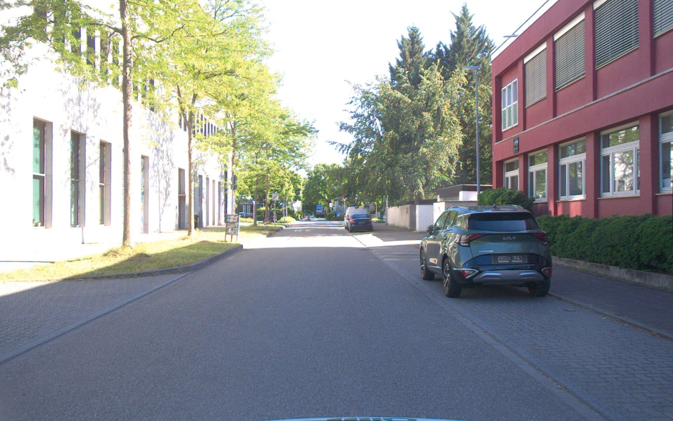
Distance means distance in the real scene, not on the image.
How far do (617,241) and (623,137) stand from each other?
6.29 metres

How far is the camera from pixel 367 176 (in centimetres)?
3838

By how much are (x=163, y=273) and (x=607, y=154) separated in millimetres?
13016

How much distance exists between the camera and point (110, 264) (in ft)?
48.9

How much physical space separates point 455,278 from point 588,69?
10.7 m

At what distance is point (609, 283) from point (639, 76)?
6395 mm

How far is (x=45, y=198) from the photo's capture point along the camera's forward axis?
21156 millimetres

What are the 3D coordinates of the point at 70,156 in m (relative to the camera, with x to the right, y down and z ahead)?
(-10.85, -1.93, 22.61)

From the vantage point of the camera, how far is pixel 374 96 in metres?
43.2

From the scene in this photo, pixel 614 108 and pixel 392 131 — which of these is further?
pixel 392 131

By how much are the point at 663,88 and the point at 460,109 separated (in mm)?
26865

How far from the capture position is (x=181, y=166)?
4071 centimetres

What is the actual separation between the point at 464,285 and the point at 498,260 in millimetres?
815

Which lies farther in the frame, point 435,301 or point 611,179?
point 611,179

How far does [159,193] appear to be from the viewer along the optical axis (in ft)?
116

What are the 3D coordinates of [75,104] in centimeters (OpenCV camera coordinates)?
(-1088, -399, 2310)

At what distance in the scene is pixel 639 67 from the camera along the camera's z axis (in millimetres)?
14836

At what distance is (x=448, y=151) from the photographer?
38941 millimetres

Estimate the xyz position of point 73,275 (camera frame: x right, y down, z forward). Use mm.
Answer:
(-6115, 1474, 12891)

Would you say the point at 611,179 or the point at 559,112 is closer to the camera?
the point at 611,179

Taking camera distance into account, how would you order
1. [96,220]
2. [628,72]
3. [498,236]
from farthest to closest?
[96,220] → [628,72] → [498,236]

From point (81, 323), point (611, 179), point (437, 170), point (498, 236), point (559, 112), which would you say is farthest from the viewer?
point (437, 170)

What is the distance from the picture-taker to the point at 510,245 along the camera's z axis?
9.79 metres
